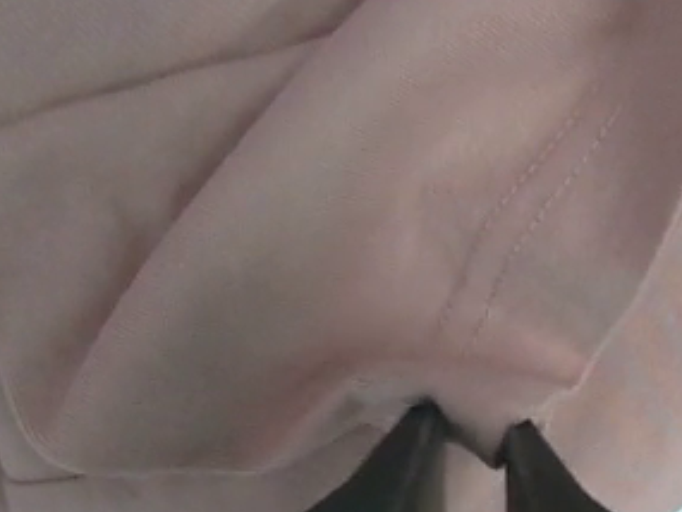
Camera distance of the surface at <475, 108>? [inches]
That's 5.9 inches.
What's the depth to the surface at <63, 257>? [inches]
Estimated at 6.3 inches.
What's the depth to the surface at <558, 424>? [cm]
That's 16.3 centimetres.
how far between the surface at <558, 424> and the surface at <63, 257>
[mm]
Around 88 millimetres, point to point.
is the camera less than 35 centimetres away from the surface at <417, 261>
yes
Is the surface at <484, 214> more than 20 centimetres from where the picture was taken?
no
